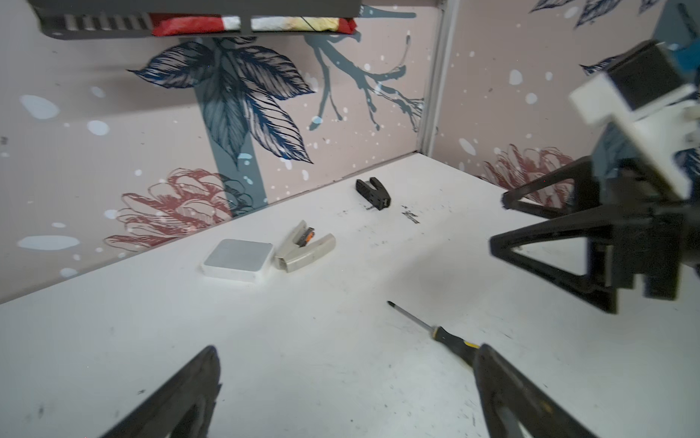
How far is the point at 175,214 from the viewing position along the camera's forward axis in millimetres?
509

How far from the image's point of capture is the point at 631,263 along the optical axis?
153 mm

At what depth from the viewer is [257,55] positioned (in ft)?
1.591

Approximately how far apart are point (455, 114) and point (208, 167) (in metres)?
0.694

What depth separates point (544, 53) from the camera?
1.820 ft

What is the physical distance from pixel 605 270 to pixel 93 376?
507mm

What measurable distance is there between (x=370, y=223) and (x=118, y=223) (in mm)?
477

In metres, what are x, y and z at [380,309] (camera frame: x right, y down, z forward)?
(0.045, 0.124, 0.377)

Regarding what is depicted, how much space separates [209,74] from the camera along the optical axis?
0.451 metres

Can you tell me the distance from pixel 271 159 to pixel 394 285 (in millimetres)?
389

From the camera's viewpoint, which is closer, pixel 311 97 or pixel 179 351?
pixel 179 351

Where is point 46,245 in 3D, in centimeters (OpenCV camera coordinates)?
(-50.1, 4.1, 40.7)

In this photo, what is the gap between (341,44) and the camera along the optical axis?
0.577 m

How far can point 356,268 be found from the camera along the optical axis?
0.440 metres

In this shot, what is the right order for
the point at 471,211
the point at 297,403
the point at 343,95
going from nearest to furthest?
the point at 297,403, the point at 471,211, the point at 343,95

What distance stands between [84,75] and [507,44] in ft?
2.723

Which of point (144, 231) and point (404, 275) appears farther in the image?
point (144, 231)

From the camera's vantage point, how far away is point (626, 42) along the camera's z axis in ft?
1.513

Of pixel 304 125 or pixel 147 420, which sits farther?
pixel 304 125

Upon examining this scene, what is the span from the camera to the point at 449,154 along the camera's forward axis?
83.7 cm

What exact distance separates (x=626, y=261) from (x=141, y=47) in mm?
607

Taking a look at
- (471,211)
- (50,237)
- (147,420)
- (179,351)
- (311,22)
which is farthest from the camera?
(471,211)

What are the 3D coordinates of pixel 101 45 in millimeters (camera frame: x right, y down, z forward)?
(-365, -238, 356)
